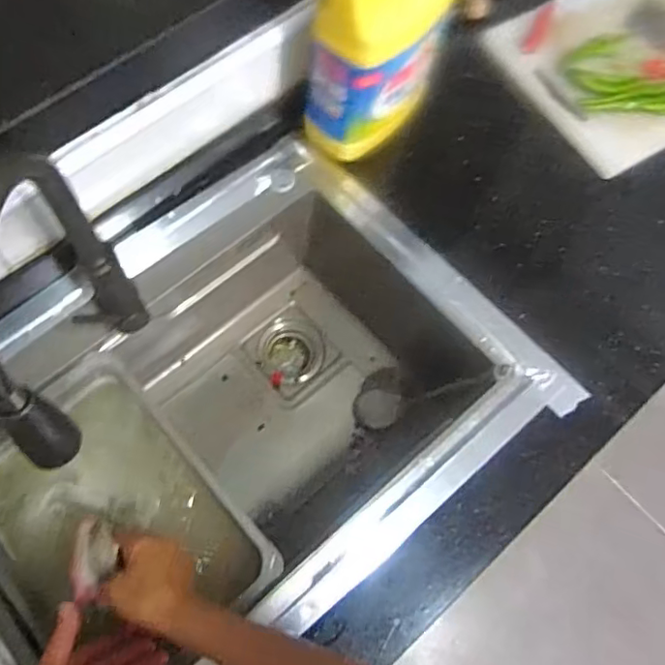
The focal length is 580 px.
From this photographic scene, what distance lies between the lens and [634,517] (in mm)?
1525

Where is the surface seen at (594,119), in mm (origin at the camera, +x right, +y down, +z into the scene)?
(374, -306, 888)

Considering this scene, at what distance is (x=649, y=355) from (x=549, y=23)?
515 mm

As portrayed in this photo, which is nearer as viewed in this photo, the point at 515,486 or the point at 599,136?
the point at 515,486

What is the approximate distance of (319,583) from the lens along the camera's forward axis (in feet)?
2.06

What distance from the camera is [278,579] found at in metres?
0.63

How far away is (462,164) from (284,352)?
403 mm

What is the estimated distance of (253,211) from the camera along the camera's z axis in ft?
2.58

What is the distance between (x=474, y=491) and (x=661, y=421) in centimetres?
140.7

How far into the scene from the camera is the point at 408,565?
0.64 m

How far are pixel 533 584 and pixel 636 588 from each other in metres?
0.25

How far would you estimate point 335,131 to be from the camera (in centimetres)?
76.2

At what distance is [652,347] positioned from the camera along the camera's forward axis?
778 mm

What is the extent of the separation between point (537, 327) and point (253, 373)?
16.55 inches

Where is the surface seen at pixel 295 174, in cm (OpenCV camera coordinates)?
(-5.3, -21.6, 80.6)

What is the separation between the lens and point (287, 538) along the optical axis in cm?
83.7

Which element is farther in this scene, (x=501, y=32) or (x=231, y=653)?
(x=501, y=32)

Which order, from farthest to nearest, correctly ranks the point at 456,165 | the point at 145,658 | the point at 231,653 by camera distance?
the point at 456,165
the point at 145,658
the point at 231,653

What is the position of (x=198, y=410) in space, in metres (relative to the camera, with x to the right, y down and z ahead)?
(-0.203, 0.119, 0.858)

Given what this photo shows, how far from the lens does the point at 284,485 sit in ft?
2.83

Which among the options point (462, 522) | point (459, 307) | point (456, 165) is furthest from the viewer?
point (456, 165)

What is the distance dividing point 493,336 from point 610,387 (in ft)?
0.50

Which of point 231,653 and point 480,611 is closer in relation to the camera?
point 231,653
